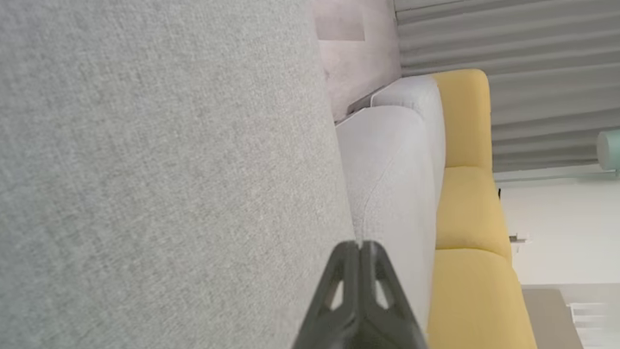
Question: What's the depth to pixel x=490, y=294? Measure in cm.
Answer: 133

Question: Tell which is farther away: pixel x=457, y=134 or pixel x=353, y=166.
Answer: pixel x=457, y=134

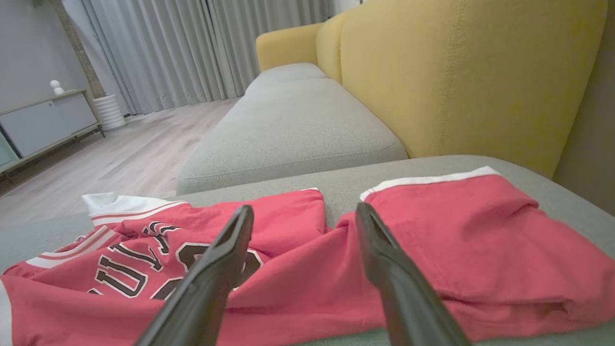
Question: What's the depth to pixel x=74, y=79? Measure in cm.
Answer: 267

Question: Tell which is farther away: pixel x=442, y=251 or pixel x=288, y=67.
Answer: pixel x=288, y=67

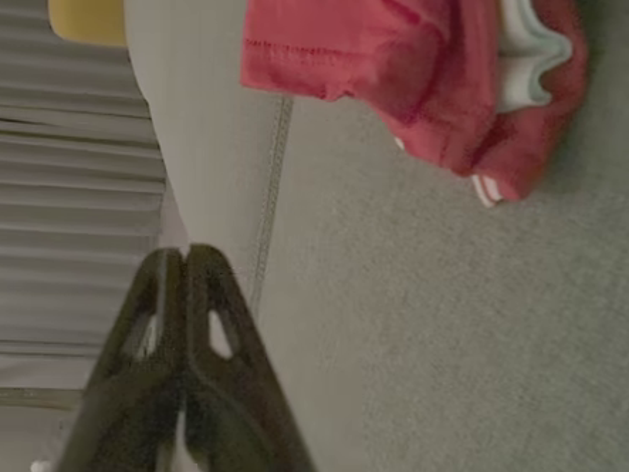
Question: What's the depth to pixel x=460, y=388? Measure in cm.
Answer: 21

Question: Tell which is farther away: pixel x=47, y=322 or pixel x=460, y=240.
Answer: pixel x=47, y=322

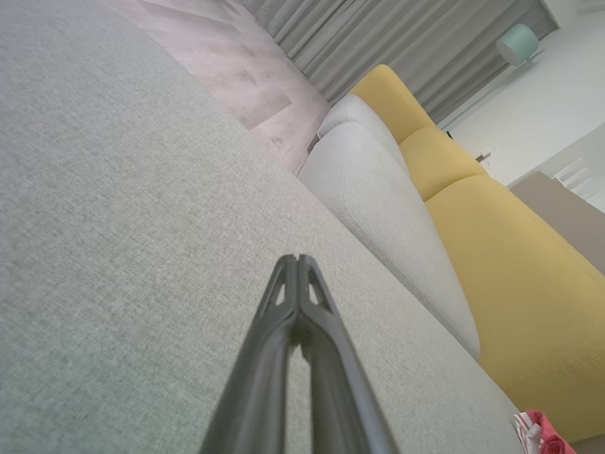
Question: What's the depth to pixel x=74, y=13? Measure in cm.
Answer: 27

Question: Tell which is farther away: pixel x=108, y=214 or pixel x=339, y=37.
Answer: pixel x=339, y=37

